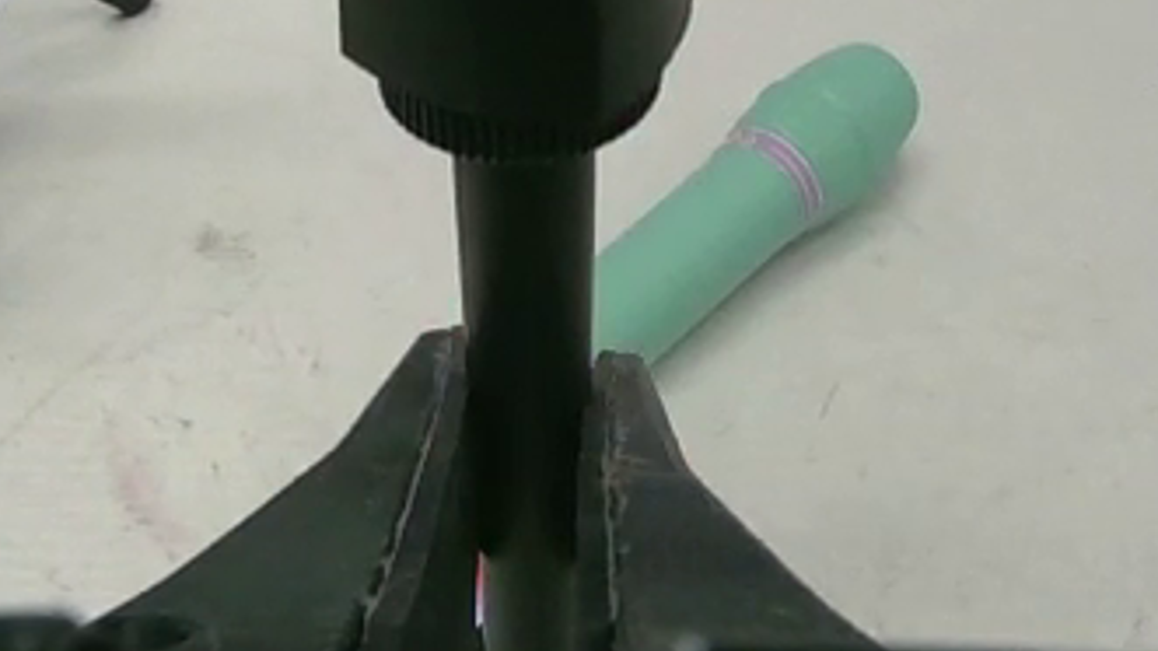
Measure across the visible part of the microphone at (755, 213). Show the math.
Actual size ≈ 3.3 cm
Opposite edges: (707, 164), (786, 244)
Size in the image = √((786 - 707)² + (244 - 164)²) = 112 px
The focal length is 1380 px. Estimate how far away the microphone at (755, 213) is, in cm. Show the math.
Distance from the camera = focal length · actual size / size in the image = 1380 · 3.3 / 112 = 40.7 cm
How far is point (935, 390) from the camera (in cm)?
39.5
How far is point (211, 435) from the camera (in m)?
0.364
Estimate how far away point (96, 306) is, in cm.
39.3
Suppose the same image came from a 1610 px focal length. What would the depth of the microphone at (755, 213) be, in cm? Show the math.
Distance from the camera = focal length · actual size / size in the image = 1610 · 3.3 / 112 = 47.4 cm
